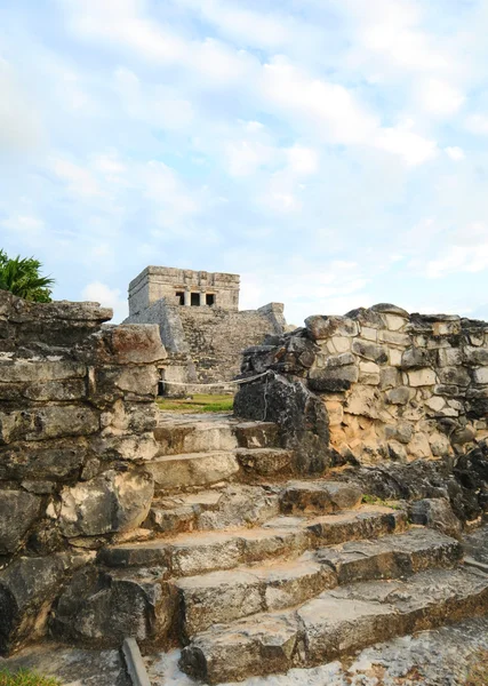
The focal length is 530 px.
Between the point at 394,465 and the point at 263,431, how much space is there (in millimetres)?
1315

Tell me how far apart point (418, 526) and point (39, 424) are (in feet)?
9.51

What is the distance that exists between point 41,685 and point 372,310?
13.5 ft

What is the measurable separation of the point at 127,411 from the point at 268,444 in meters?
1.63

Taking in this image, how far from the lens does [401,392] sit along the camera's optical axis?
5.40 m

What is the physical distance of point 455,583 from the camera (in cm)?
346

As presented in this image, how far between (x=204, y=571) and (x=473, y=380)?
3821 mm

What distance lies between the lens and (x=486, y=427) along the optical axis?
579cm

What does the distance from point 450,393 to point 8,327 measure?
4359mm

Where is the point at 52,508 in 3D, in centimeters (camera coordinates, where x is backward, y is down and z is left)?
(-312, 96, 112)

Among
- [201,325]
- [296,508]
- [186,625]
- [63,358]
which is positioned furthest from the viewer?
[201,325]

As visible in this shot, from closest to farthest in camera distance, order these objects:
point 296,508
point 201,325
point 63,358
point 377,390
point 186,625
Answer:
1. point 186,625
2. point 63,358
3. point 296,508
4. point 377,390
5. point 201,325

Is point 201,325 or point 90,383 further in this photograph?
point 201,325

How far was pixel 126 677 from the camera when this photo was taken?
8.48 feet

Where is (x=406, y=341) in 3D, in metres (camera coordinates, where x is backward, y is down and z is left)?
(-5.49, -0.02, -1.67)

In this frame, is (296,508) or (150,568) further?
(296,508)

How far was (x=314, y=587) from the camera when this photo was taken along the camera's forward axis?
3.21m

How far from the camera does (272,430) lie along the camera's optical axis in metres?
4.74

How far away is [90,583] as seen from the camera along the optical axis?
10.0ft

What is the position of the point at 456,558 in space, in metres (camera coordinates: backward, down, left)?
(-3.80, 1.53, -1.51)

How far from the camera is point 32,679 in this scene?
8.18 feet

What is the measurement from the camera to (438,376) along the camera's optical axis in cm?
562

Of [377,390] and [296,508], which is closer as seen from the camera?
[296,508]
